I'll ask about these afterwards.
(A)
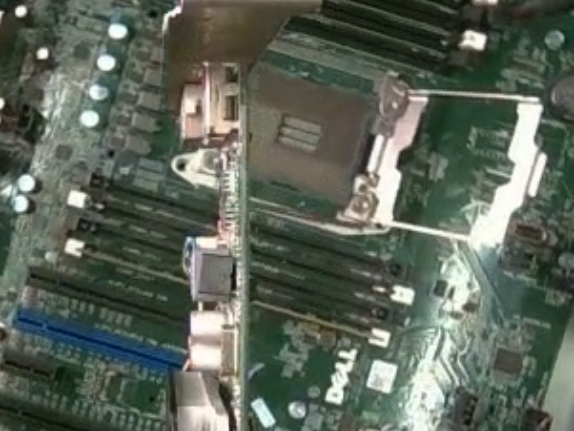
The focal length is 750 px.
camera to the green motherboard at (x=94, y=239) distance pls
Approx. 325 mm.
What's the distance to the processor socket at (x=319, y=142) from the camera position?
Approx. 345 mm.
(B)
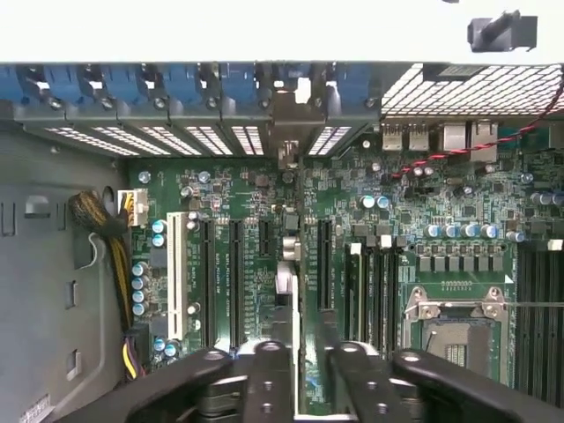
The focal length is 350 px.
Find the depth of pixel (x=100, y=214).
Approx. 174 mm.
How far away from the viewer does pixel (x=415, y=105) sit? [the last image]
Approx. 186 mm.
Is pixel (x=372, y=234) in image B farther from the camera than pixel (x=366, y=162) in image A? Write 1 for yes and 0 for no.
0
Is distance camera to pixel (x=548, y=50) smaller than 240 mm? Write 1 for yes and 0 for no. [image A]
0
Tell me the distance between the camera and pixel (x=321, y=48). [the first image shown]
Approx. 349 mm.
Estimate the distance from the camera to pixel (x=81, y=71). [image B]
Approx. 120 mm.
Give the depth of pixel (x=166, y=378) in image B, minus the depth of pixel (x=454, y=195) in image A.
-266 mm.
